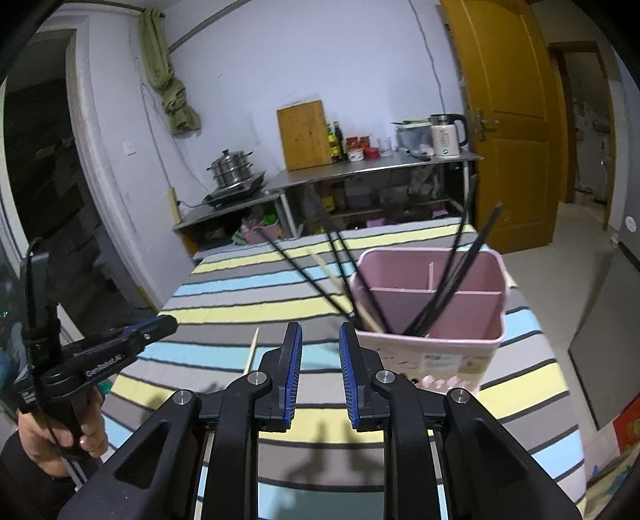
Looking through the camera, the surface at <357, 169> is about 1177 millimetres away.
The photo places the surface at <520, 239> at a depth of 1306 millimetres.
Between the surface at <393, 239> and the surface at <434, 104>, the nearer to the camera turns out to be the surface at <393, 239>.
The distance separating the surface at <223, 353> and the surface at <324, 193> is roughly 1336 millimetres.
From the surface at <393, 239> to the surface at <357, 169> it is 769 millimetres.
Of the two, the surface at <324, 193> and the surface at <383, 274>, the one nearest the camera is the surface at <383, 274>.
